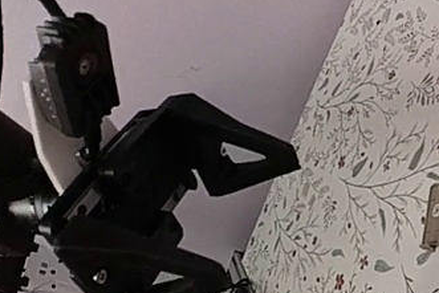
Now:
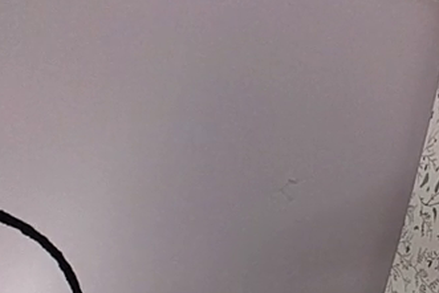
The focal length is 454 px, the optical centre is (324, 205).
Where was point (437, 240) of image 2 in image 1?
[326, 141]
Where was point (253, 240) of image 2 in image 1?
hidden
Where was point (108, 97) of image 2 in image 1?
out of view
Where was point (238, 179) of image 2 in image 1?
[140, 61]
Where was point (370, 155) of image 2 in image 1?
[275, 53]
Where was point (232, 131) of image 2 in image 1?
[142, 13]
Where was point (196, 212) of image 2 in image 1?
hidden
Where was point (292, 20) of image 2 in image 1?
out of view
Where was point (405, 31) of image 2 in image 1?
out of view
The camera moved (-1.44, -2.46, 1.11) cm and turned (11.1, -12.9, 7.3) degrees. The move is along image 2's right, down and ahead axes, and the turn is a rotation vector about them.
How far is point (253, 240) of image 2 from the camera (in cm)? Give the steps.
In image 1: hidden, so can't triangulate
Estimated depth ~ 79.1 cm
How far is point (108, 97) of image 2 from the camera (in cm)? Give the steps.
In image 1: out of view, so can't triangulate
Estimated depth ~ 73.4 cm
